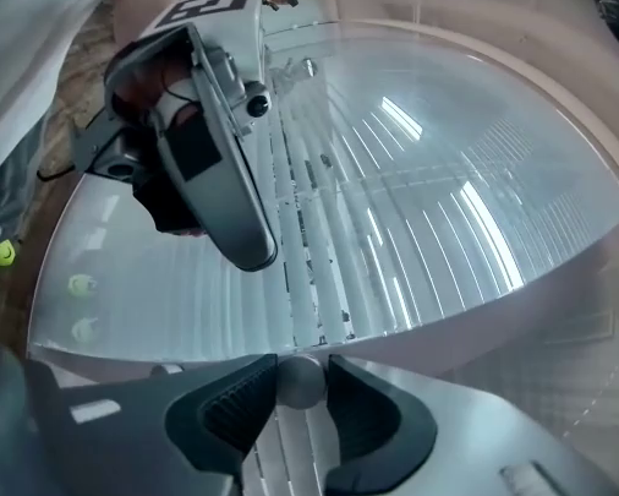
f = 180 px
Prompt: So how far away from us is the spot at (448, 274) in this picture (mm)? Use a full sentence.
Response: Seen from the camera, the spot at (448, 274) lies at a depth of 153 mm.

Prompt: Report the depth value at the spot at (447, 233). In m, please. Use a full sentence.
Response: The estimated depth of the spot at (447, 233) from the camera is 0.172 m.

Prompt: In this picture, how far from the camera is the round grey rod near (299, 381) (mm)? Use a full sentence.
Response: The round grey rod near (299, 381) has a depth from the camera of 98 mm.

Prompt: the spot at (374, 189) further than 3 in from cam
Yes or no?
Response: Yes.

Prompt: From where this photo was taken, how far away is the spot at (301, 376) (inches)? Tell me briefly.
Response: The spot at (301, 376) is at a depth of 3.9 in.

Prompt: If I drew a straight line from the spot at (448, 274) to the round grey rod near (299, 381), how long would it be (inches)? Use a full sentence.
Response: A string stretched from the spot at (448, 274) to the round grey rod near (299, 381) would measure 6.3 in.

